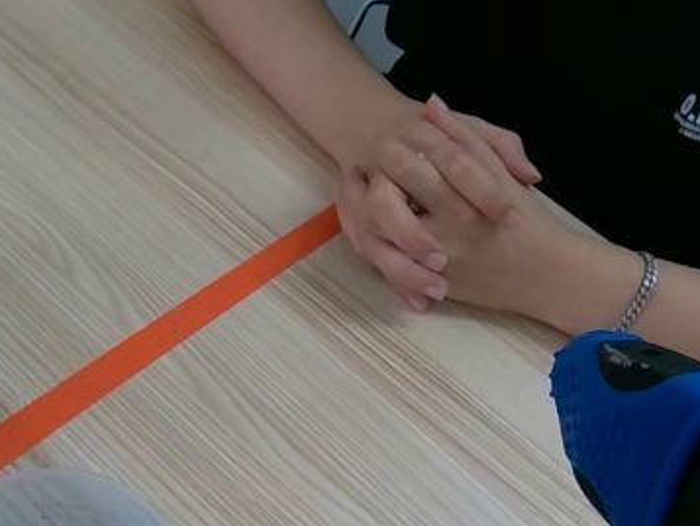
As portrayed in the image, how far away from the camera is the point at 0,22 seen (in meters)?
0.548

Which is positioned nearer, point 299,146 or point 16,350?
point 16,350

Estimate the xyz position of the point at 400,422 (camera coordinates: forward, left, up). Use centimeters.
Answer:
(41.7, -2.8, -8.8)

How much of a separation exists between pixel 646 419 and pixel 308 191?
0.437 meters

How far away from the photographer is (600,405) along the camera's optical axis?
102 mm

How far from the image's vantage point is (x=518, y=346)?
0.478 metres

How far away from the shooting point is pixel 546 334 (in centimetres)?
49.2

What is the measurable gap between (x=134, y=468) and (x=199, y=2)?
1.256 feet

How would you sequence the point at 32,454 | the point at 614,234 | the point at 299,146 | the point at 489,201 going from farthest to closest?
the point at 614,234, the point at 299,146, the point at 489,201, the point at 32,454

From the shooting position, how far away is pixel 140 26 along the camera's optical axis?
590 millimetres

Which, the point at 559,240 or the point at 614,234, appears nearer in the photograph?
the point at 559,240

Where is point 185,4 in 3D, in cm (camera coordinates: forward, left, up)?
(62.4, 13.1, 20.4)

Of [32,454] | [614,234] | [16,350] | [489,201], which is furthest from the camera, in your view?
[614,234]

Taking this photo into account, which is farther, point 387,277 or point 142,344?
point 387,277

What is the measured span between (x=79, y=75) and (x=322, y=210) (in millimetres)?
196

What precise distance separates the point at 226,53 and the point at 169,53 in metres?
0.044

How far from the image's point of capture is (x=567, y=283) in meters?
0.466

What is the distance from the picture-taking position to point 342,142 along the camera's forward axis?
516mm

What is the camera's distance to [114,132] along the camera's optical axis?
0.507 metres

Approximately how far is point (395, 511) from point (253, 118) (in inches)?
11.85

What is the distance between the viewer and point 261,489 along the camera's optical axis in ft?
1.206

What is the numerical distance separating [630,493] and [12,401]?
33.6 cm

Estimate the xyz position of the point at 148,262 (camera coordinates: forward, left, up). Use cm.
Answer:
(44.3, 11.7, 0.0)
